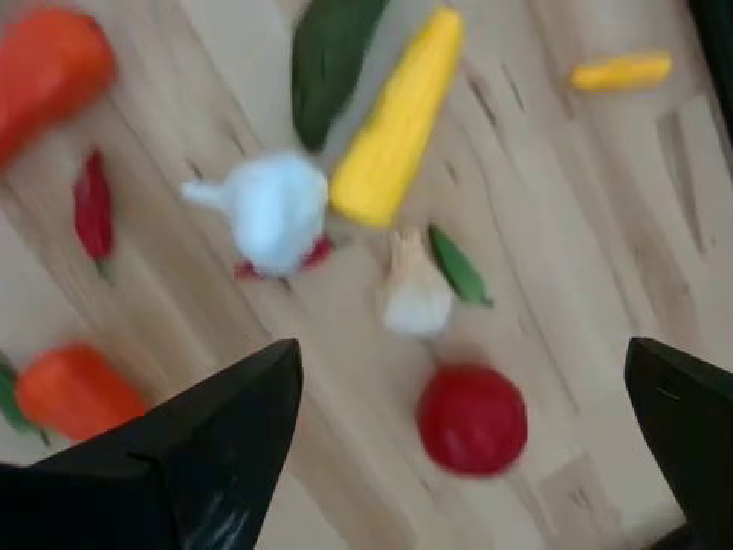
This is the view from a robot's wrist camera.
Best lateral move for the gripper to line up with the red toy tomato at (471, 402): right.
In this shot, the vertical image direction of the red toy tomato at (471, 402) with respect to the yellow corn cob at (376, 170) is down.
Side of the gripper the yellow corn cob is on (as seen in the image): left
